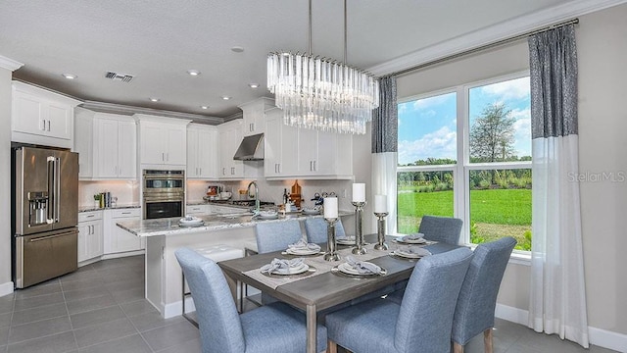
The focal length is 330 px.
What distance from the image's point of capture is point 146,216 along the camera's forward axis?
6008mm

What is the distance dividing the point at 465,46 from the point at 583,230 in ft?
6.75

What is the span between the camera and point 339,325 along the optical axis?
202 centimetres

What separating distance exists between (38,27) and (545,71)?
465cm

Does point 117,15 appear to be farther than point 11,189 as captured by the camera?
No

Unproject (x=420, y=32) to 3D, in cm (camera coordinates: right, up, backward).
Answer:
(108, 144, -329)

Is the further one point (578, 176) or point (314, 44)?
point (314, 44)

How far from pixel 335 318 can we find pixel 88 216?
4.95 metres

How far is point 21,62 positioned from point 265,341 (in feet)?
14.9

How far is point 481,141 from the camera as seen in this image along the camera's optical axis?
351cm

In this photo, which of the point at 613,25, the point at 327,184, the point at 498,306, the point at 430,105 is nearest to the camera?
the point at 613,25

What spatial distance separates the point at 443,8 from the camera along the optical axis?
282 centimetres

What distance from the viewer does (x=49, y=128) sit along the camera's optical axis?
461cm

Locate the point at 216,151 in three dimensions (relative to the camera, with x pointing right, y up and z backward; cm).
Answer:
(-212, 54, -711)

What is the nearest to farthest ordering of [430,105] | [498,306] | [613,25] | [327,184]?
[613,25]
[498,306]
[430,105]
[327,184]

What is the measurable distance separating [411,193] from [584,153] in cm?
178

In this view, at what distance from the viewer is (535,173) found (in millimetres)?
2959

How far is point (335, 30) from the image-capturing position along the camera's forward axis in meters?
3.25

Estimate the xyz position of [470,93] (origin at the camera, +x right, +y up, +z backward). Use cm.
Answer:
(172, 90, -357)

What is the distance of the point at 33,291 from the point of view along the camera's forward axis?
13.1ft

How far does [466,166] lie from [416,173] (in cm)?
64

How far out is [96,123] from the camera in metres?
5.71

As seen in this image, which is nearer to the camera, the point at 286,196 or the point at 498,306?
the point at 498,306
